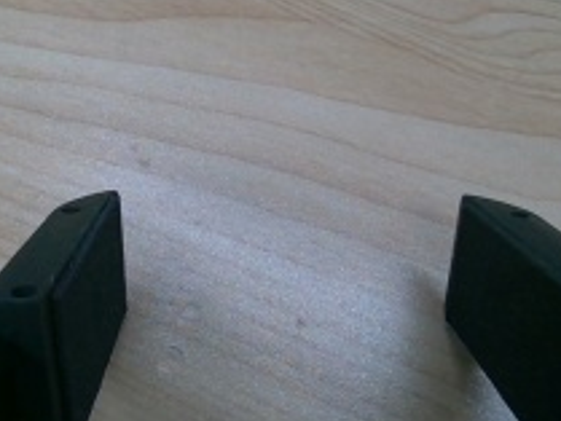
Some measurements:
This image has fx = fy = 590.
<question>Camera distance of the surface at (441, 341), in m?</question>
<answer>0.105m</answer>
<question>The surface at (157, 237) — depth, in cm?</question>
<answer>11.1cm</answer>
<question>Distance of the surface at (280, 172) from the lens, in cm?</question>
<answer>12.1cm</answer>
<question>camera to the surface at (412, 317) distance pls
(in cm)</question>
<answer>10.7cm</answer>
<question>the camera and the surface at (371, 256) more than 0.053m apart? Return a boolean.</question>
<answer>True</answer>
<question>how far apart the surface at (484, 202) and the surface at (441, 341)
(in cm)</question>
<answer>2.9cm</answer>
